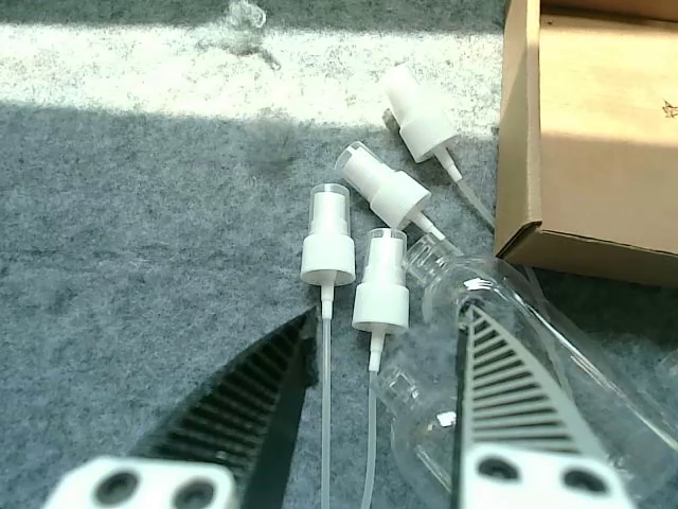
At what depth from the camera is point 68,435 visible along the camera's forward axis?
0.193m

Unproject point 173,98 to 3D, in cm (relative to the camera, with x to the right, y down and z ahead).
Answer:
(-8.3, -7.8, 24.3)

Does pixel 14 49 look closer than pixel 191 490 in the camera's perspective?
No

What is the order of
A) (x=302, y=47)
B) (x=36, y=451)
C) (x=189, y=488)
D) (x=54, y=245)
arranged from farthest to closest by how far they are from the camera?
(x=302, y=47), (x=54, y=245), (x=36, y=451), (x=189, y=488)

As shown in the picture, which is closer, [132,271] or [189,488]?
[189,488]

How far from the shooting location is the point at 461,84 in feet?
0.790

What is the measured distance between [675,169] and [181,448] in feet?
0.787

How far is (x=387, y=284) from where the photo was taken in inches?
7.53

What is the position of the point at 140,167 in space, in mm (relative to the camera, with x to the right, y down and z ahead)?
(-95, -42, 231)

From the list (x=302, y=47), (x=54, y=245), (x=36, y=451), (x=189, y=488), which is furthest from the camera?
(x=302, y=47)

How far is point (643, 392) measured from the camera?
19.2 centimetres

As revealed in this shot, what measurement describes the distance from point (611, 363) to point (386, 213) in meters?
0.111

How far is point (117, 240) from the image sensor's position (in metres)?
0.219

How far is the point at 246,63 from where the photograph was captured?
0.814 feet

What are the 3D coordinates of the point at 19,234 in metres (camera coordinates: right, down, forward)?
(-0.147, -0.009, 0.221)

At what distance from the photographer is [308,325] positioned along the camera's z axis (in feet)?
0.433

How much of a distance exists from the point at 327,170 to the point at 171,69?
10.1 centimetres

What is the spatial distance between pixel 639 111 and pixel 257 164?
0.185 m

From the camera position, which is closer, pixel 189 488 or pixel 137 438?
pixel 189 488

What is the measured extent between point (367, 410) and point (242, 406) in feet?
0.342

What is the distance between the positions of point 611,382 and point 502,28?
0.181 metres

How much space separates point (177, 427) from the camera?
0.297ft

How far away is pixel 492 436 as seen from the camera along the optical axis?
0.294 ft
